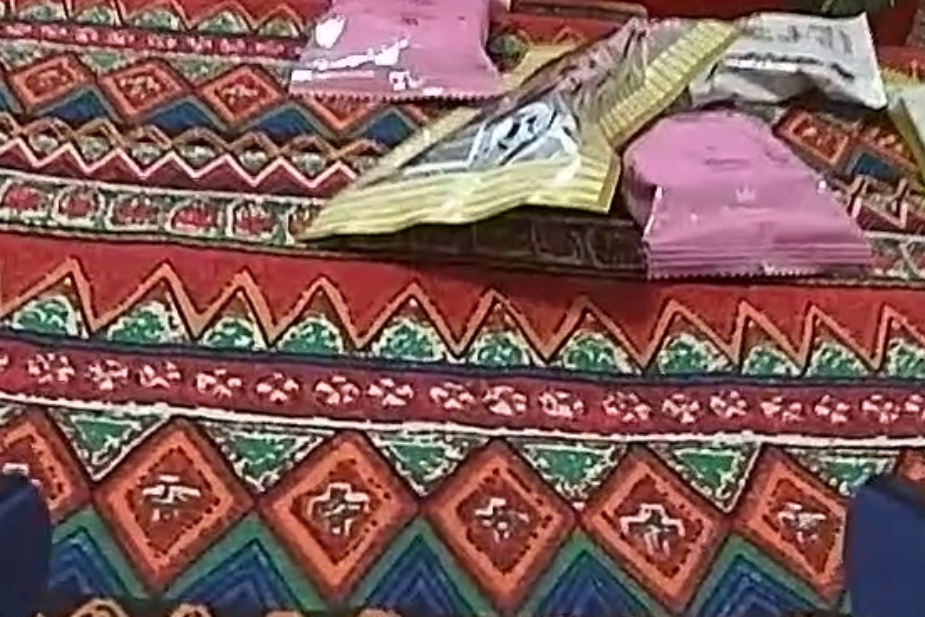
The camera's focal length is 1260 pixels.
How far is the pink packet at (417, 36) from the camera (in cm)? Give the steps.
Real size ≈ 6.6 cm
Endpoints: (312, 31), (487, 40)
Size in the image = √((487 − 312)² + (40 − 31)²) = 175 px
Depth = focal length × real size ÷ size in the image = 1260 × 6.6 ÷ 175 = 47.5 cm
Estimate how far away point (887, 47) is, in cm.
57.2
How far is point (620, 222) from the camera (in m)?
0.40
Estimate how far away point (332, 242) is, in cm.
36.7
